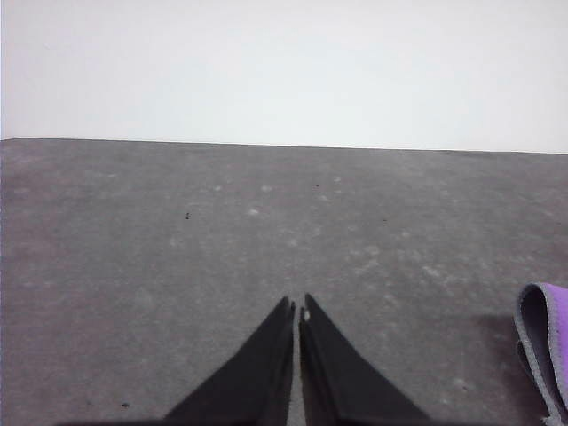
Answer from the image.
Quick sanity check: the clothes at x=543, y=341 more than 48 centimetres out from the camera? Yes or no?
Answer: no
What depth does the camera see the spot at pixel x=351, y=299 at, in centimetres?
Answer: around 35.2 centimetres
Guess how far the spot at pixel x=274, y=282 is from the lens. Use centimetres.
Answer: around 36.6 centimetres
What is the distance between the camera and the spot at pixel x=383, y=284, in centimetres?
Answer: around 37.6 centimetres
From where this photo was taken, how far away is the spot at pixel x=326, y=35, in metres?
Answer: around 0.663 metres
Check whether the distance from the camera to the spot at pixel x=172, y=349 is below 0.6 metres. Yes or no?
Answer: yes
